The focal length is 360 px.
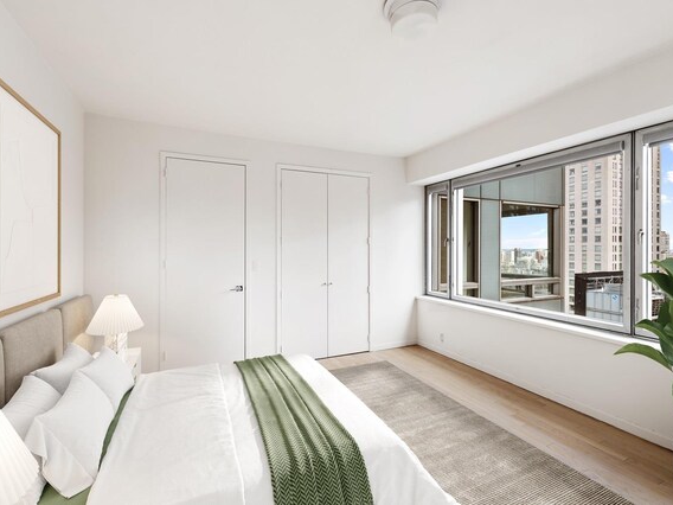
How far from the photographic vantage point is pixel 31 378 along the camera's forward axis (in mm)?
1668

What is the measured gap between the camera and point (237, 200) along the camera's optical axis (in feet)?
12.8

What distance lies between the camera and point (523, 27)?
79.1 inches

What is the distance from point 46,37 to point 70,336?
1.91 metres

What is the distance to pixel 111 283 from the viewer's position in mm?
3416

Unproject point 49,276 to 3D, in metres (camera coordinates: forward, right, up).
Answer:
(2.34, -1.87, -0.16)

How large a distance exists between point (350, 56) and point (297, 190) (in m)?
2.07

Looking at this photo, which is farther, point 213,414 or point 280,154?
point 280,154

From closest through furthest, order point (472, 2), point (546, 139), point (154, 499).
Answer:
point (154, 499)
point (472, 2)
point (546, 139)

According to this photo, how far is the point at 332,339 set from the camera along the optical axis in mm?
4461

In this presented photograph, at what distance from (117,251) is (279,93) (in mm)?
2148

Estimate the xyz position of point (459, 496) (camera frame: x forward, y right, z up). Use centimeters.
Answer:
(200, 69, -136)

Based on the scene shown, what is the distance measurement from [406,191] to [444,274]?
4.15 ft

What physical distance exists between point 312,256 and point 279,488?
306 cm

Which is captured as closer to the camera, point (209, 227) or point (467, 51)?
point (467, 51)

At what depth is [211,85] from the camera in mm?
2744

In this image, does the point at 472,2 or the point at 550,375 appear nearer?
the point at 472,2

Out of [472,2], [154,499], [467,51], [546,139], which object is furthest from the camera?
[546,139]

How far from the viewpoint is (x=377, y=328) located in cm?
475

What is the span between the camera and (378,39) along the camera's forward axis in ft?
7.00

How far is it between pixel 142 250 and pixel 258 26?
246 centimetres

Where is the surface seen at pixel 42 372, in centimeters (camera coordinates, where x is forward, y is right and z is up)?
(178, -146, -60)

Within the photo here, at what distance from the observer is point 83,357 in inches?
84.7
